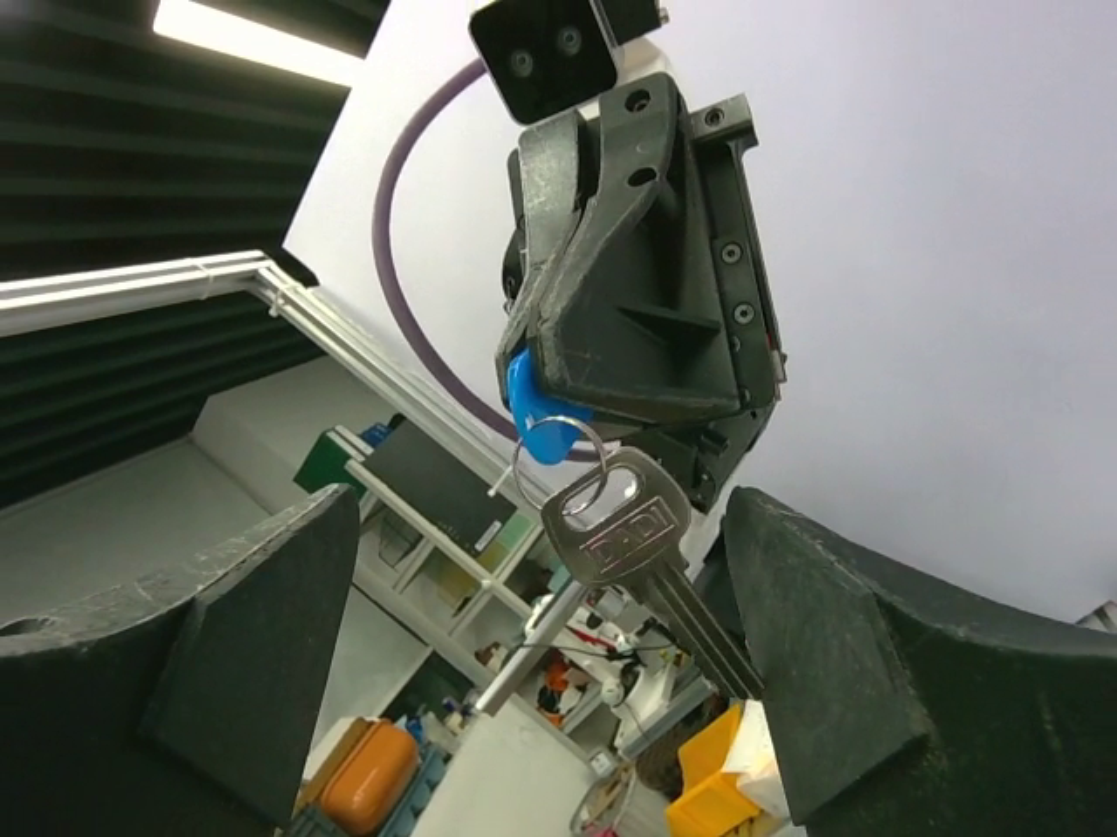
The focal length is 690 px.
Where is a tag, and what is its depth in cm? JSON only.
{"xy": [543, 419], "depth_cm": 12.8}
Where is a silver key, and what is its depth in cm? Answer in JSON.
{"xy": [630, 534], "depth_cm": 12.5}
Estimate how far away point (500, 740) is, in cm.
280.5
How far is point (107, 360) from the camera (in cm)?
326.3
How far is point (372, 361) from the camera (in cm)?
76.7
